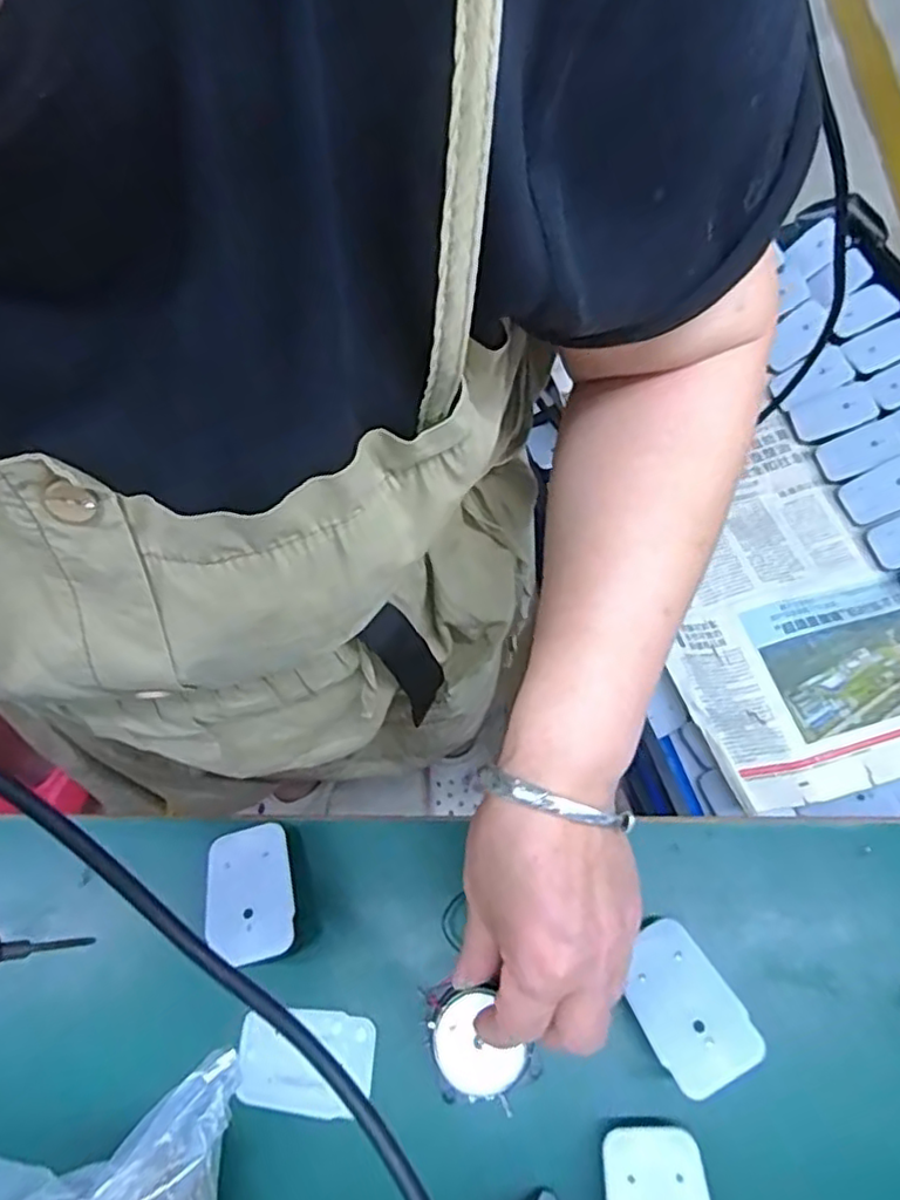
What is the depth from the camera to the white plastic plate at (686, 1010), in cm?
33.8
